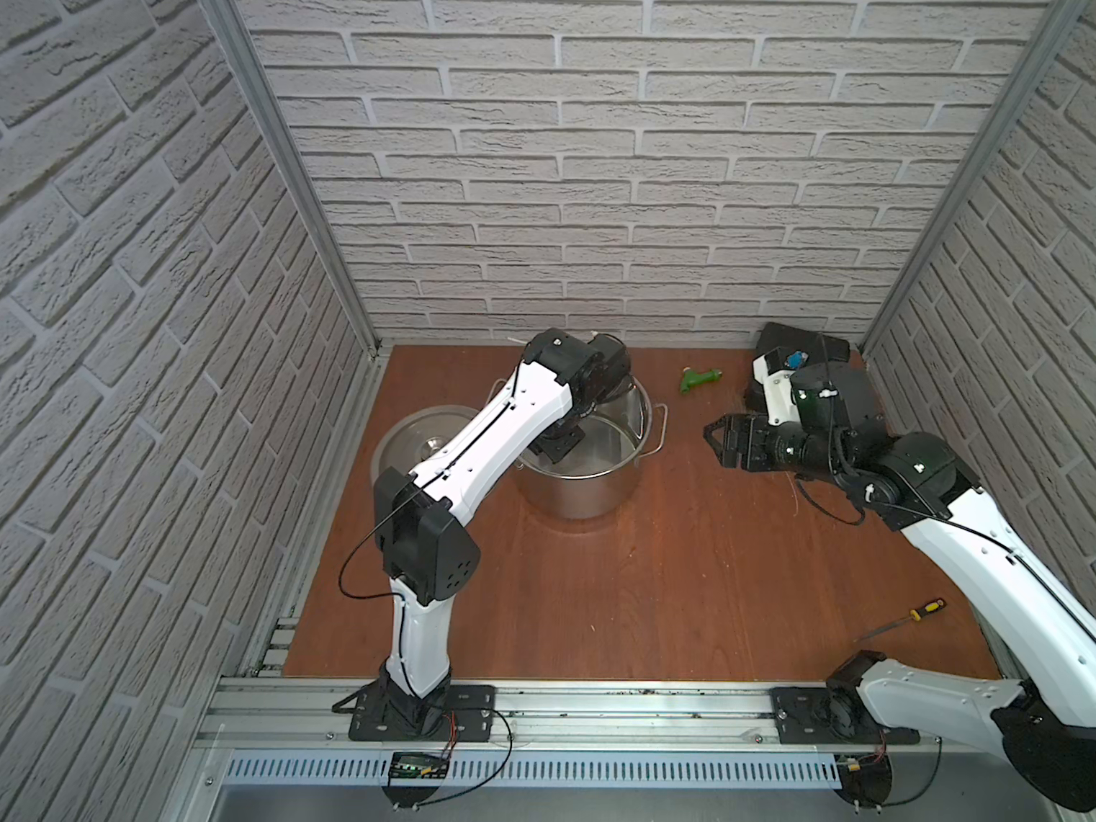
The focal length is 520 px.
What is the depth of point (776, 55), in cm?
80.0
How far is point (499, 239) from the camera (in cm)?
105.2
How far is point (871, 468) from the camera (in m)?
0.46
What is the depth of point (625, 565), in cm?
90.3
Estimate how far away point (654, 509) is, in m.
0.97
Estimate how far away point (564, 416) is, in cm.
57.5
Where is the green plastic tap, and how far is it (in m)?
(690, 378), 1.155 m
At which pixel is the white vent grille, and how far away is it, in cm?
(364, 770), 71.3 cm
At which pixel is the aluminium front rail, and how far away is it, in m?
(560, 718), 0.766 m
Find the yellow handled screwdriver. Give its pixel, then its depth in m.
(914, 617), 0.845 m
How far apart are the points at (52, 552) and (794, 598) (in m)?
0.96
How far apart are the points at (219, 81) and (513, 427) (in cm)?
71.3
